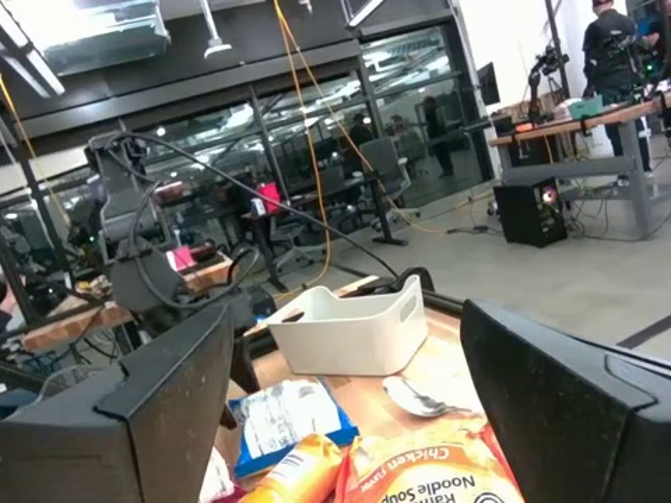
Determine whether the white bin at (358, 336) must be displaced right or left in the image frame to align with the gripper. -> left
Looking at this image, would you say the yellow food packet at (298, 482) sits more than 0.2 metres from the gripper's fingertips in a direct line? -> yes
would the white bin at (358, 336) travel farther from the camera or closer to it on its way to the yellow food packet? -> closer
From what you can see on screen, is the white bin at (358, 336) up or down from the yellow food packet? -> up
